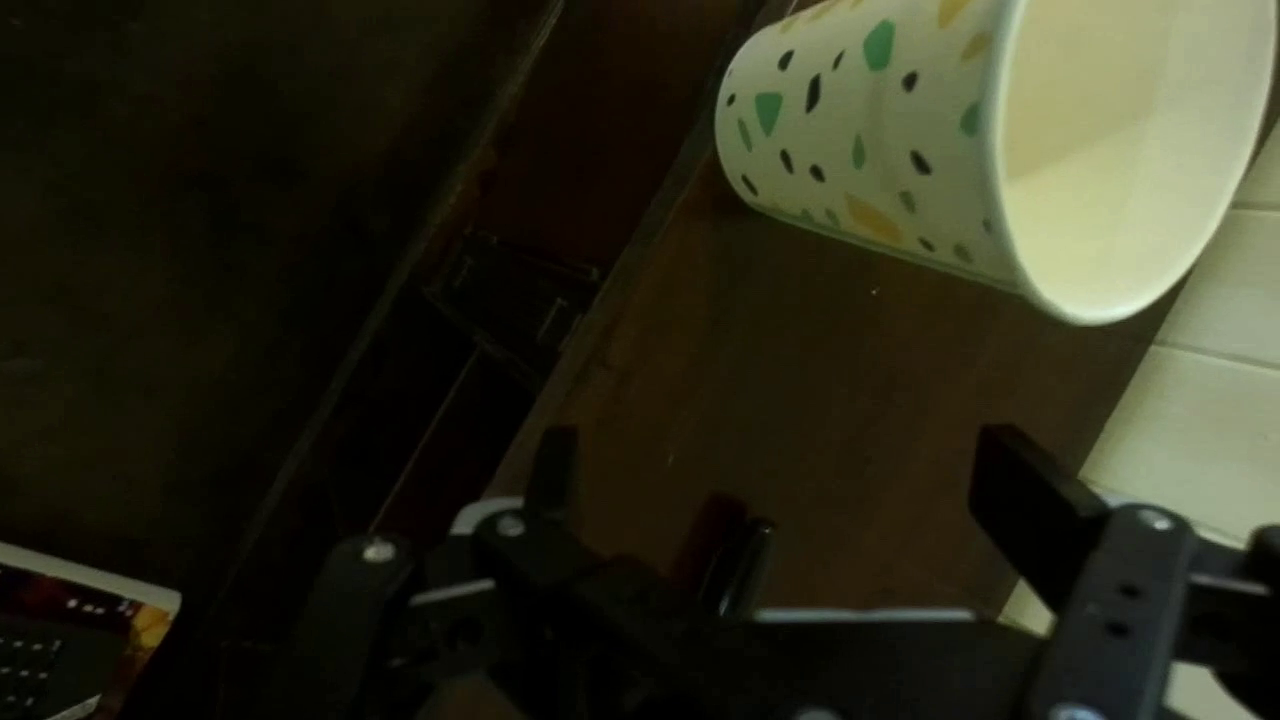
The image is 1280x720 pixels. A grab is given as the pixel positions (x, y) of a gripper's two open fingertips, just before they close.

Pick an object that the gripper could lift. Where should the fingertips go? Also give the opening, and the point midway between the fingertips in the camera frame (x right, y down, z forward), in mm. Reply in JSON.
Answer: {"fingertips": [[700, 621], [775, 481]], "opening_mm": 58, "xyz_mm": [34, 68, 266]}

